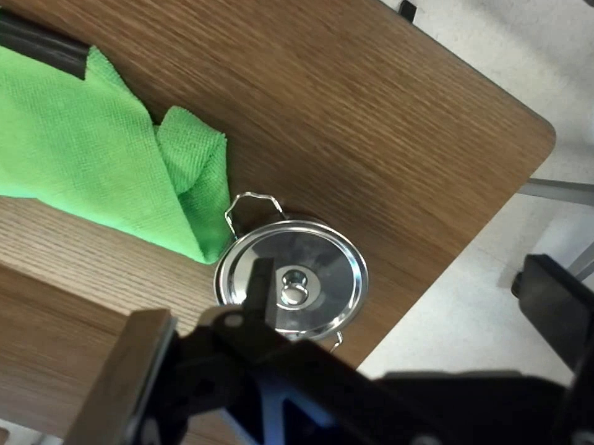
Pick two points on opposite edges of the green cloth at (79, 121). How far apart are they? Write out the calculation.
True span ≈ 9.3 cm
Edges: (53, 206), (101, 53)
Span in pixels = √((101 - 53)² + (206 - 53)²) = 160 px
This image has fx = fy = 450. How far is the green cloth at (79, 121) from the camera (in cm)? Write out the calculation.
Depth = focal length · true span / span in pixels = 450 · 9.3 / 160 = 26.2 cm
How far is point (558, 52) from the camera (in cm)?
92.6
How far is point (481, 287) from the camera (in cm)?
119.5
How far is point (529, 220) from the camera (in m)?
1.106
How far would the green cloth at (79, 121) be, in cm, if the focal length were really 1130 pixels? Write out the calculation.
Depth = focal length · true span / span in pixels = 1130 · 9.3 / 160 = 65.7 cm
